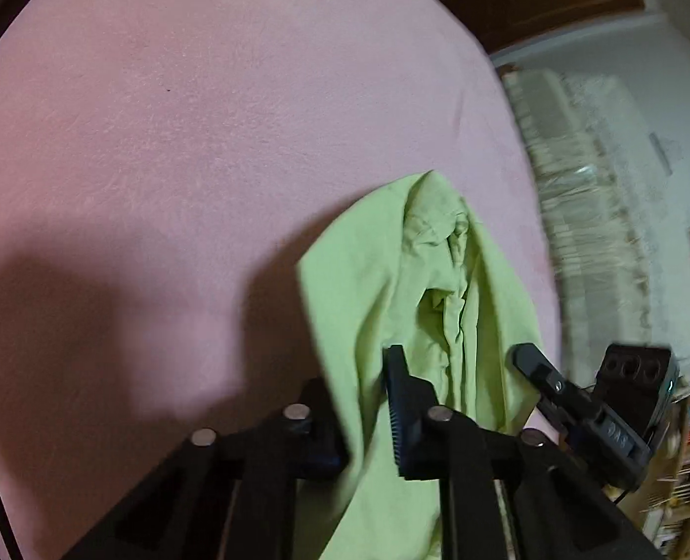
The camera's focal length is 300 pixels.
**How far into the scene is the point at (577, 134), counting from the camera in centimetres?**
About 91.8 cm.

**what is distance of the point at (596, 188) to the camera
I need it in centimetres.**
About 86.7 cm.

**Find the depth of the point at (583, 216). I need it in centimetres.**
About 88.7 cm.

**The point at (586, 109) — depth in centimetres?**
About 90.8 cm.

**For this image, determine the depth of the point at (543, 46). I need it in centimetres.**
About 129.0 cm.

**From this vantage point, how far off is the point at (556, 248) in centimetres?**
About 94.6 cm.

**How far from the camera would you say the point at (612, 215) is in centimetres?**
About 83.0 cm.

